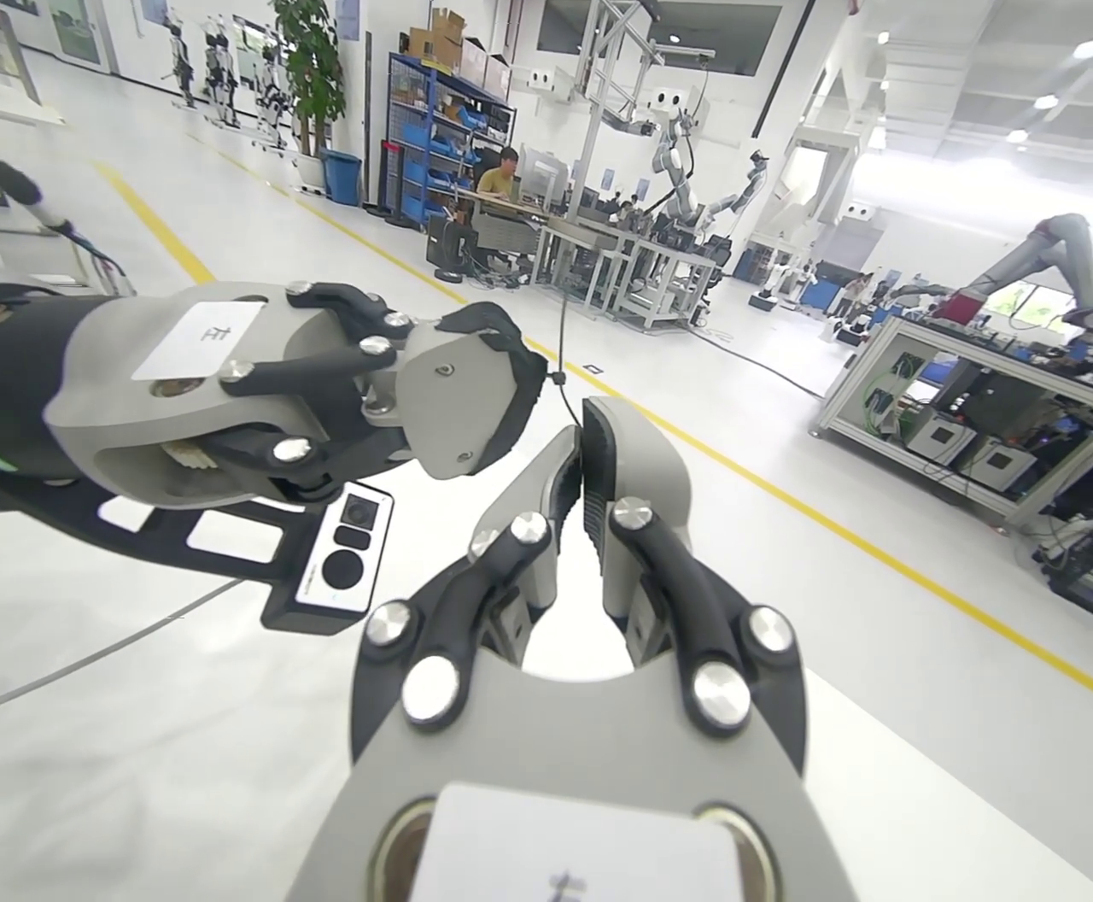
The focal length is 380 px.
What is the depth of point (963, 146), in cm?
463.2
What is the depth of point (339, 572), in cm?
17.2
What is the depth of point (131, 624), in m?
0.250
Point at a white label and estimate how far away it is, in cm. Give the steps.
Location: (491, 844)
Edges: (425, 842), (733, 842)
Size in the image = 733 - 425 = 308 px
True size ≈ 3.4 cm
Distance = focal length * true size / size in the image = 380 * 3.4 / 308 = 4.2 cm
